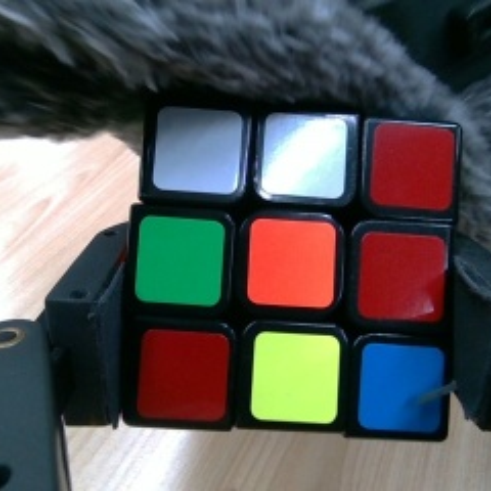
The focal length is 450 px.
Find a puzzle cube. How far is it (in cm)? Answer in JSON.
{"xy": [295, 275], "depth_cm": 8.7}
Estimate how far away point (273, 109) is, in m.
0.088
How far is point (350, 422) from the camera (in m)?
0.086
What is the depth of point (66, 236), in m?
0.274
